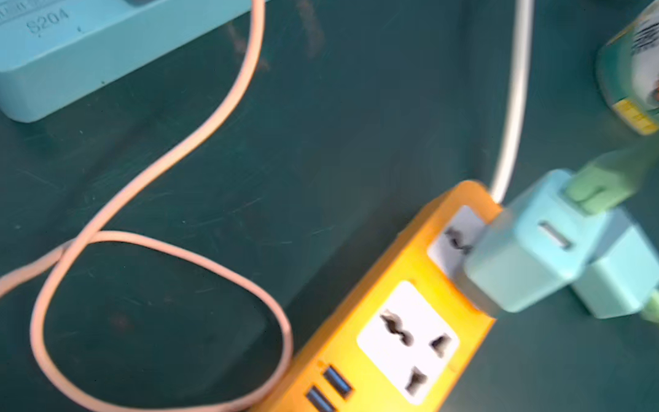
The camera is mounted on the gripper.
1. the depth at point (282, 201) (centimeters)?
About 19.1 cm.
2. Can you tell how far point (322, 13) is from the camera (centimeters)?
About 23.4 cm.
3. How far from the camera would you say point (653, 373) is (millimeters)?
About 238 mm.
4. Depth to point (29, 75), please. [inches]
About 5.8 in.
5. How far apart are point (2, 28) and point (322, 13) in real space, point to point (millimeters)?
About 147 mm.
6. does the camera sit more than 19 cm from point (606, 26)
Yep.
